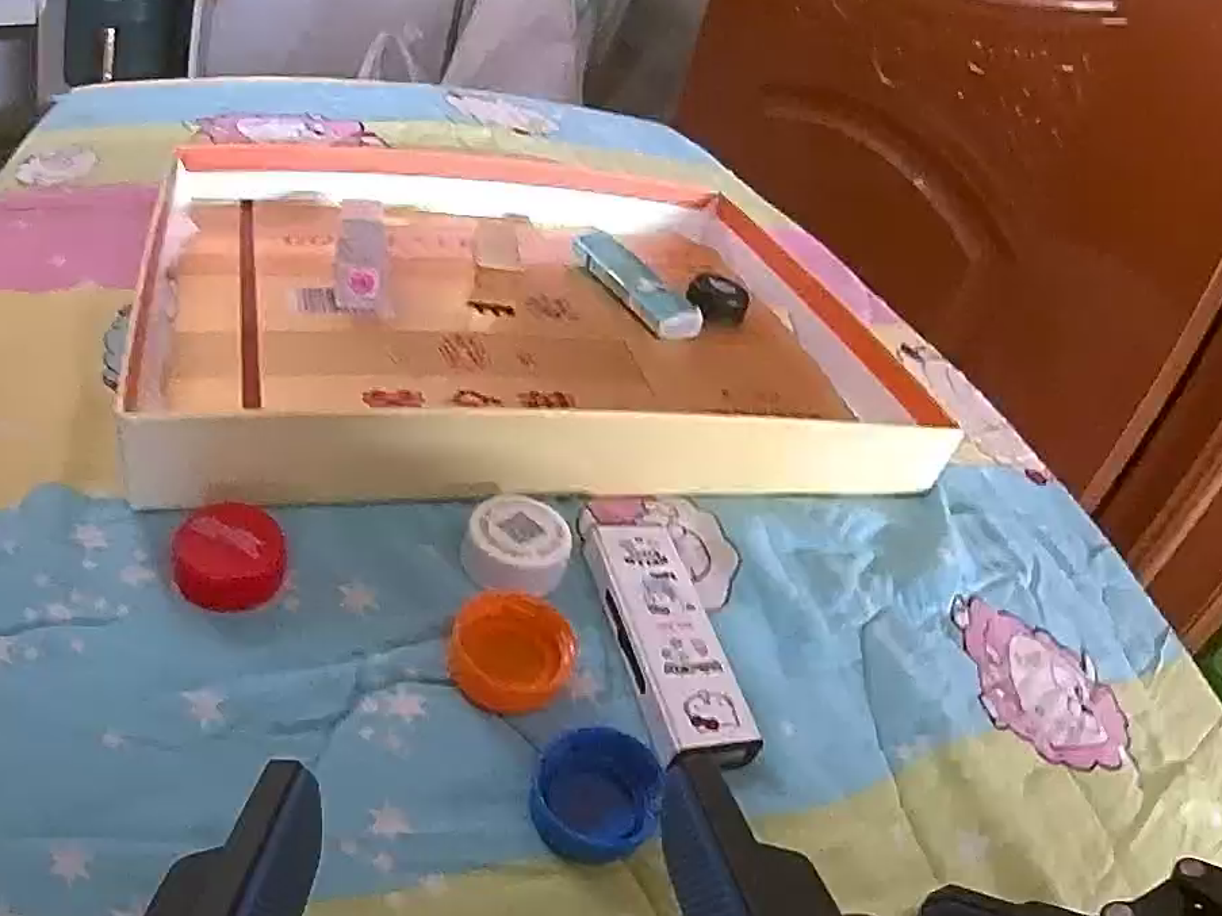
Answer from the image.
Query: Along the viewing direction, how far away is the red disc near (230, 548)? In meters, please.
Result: 0.202 meters.
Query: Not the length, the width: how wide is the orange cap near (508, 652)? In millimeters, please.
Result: 31 millimeters.
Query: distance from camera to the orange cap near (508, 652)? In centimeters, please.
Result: 20.3 centimeters.
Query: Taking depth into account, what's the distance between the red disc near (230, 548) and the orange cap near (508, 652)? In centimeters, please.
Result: 7.4 centimeters.
